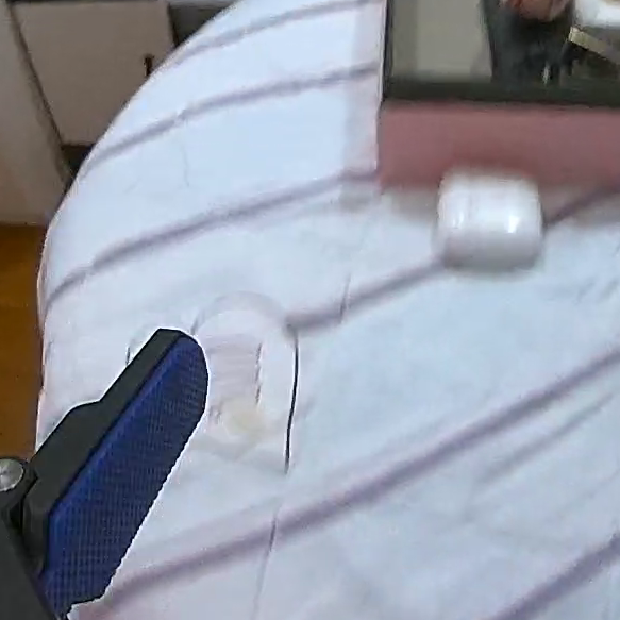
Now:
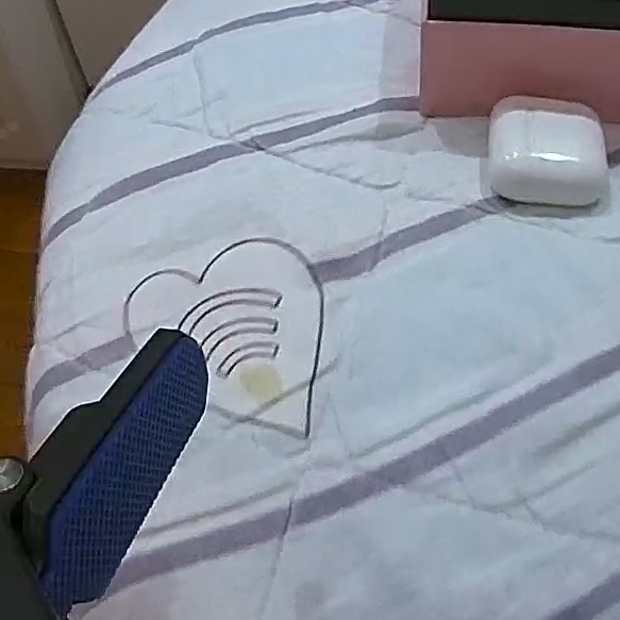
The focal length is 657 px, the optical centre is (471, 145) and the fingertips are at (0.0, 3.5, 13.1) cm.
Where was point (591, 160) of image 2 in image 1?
[528, 225]
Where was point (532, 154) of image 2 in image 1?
[474, 223]
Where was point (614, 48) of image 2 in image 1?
[549, 124]
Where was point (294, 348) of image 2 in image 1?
[273, 392]
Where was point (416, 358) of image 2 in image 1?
[378, 399]
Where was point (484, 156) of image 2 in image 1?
[434, 224]
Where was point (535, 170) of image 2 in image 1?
[477, 237]
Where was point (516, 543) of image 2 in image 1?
[467, 552]
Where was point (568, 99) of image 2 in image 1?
[509, 168]
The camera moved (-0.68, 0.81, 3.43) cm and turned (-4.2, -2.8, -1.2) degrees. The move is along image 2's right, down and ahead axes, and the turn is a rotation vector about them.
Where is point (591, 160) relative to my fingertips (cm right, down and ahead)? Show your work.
Match in image 1: (528, 225)
Lens distortion: small
Corrected for the turn = (528, 225) rotated by (4.2, 2.8, 1.2) degrees = (559, 178)
Disparity in x = 559 − 591 = -32 px
Pixels from centre = 559 − 471 = 88 px
Depth = (focal length × move right − pixels from centre × move ahead) / disparity = (657 × (-0.68) − 88 × 3.43) / (-32) = (-446.76 − 301.84) / (-32) = -748.6 / (-32) = 23.4 cm
Right of the camera = (x − centre x) × depth / focal length = (591 − 471) × 23.4 / 657 = 4.3 cm
Down from the camera = (y − centre y) × depth / focal length = (160 − 145) × 23.4 / 657 = 0.5 cm
From the fingertips = (right, down, depth) − fingertips = (4.3, 0.5, 23.4) − (0.0, 3.5, 13.1) = (4.3, -3.0, 10.3) cm
Is that point where the fingertips would close? no
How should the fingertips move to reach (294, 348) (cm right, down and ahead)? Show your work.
Match in image 1: (273, 392)
Lens distortion: too large to triangulate
Depth by eye ≈ 18.4 cm
Right of the camera ≈ -5.3 cm
Down from the camera ≈ 6.0 cm
From the fingertips = (right, down, depth) − fingertips = (-5.3, 6.0, 18.4) − (0.0, 3.5, 13.1) = (-5.3, 2.5, 5.3) cm
Is that point where the fingertips would close? no
